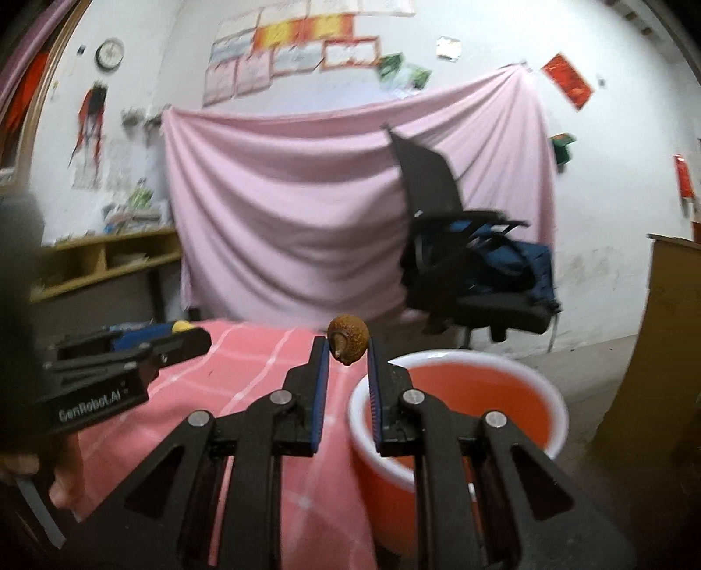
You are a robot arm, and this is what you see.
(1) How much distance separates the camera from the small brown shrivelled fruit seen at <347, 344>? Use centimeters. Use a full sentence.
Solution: The distance from the camera to the small brown shrivelled fruit seen at <347, 344> is 11.4 centimeters.
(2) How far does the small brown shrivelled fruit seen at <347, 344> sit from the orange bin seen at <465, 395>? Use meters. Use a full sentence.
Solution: The 3D distance between the orange bin seen at <465, 395> and the small brown shrivelled fruit seen at <347, 344> comes to 0.361 meters.
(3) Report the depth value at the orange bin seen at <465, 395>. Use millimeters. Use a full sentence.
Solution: In this image, the depth of the orange bin seen at <465, 395> is roughly 374 millimeters.
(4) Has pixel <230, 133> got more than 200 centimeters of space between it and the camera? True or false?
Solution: False.
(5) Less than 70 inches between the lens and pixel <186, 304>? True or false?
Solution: True.
